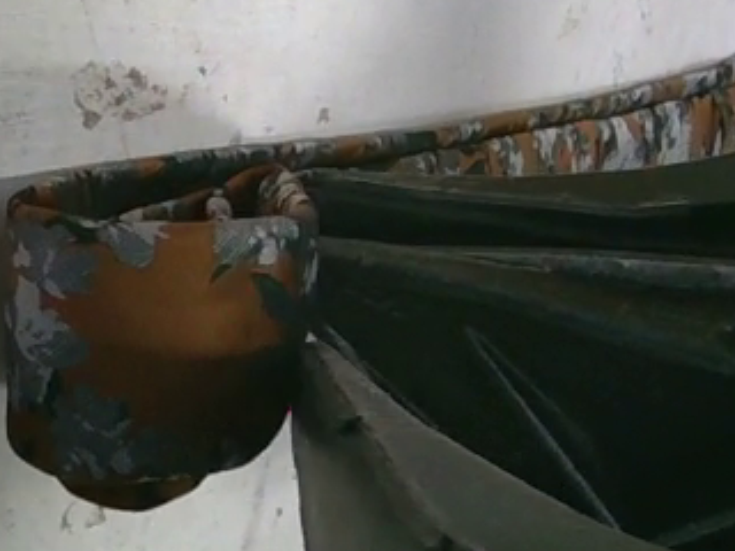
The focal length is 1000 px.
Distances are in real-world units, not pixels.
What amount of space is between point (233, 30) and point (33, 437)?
0.281 ft

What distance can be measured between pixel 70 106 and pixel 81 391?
0.159 ft

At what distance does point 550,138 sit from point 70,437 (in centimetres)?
22.1

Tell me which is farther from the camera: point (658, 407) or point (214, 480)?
point (214, 480)

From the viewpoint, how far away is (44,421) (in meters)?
0.127

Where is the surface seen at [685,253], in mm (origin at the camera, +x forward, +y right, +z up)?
(197, 57, 4)

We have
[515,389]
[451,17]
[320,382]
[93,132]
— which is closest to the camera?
[320,382]

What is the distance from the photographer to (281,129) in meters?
0.203

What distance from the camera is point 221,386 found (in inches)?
5.18

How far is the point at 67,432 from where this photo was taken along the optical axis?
5.00 inches

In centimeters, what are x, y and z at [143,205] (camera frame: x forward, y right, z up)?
(16.0, -3.7, 1.2)

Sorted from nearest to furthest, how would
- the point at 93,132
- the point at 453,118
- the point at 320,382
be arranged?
1. the point at 320,382
2. the point at 93,132
3. the point at 453,118

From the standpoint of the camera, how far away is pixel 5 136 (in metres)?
0.139

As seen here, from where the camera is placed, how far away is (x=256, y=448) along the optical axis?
0.467 ft

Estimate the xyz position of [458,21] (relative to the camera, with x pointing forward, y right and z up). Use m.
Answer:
(0.258, 0.022, 0.064)

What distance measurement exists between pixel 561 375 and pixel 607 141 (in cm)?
21.1

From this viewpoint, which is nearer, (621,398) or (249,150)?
(621,398)

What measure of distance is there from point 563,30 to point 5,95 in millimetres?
224

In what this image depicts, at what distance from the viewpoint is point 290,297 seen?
138mm

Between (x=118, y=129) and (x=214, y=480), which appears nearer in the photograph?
(x=118, y=129)

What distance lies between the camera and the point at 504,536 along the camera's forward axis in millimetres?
80

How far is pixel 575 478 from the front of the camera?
7.01 inches

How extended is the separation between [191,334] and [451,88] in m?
0.157
